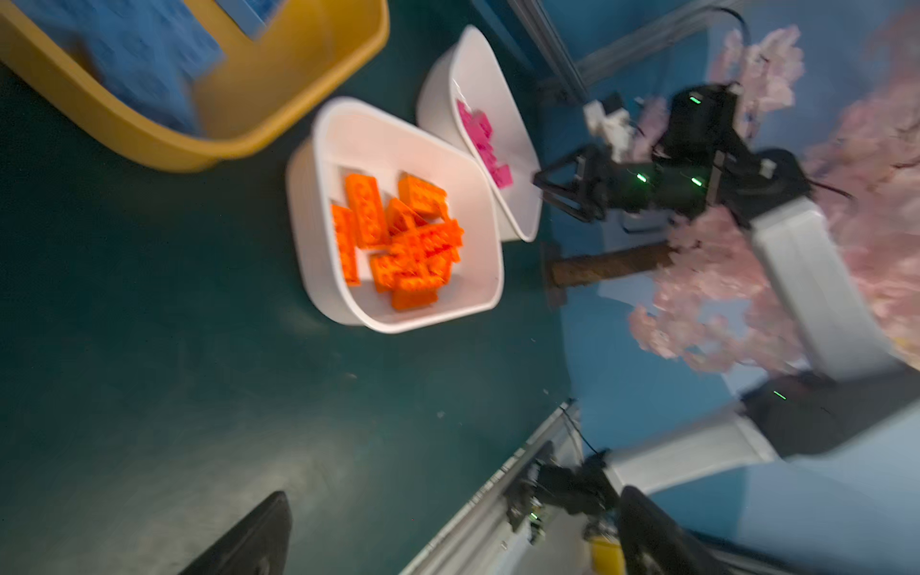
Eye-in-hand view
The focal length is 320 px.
For the fingers to line up with the white tub at (362, 140), the hand should shift 7.7 cm to the left.
The gap from the gripper tips to the orange lego at (362, 190) is around 26.8 cm.
Only counting the approach direction, the white tub at (362, 140) is forward of the fingertip plane by 25.1 cm.
In the eye-in-hand camera, the up/down gap between the gripper's aim and the white tub at (362, 140) is 9.0 cm up.
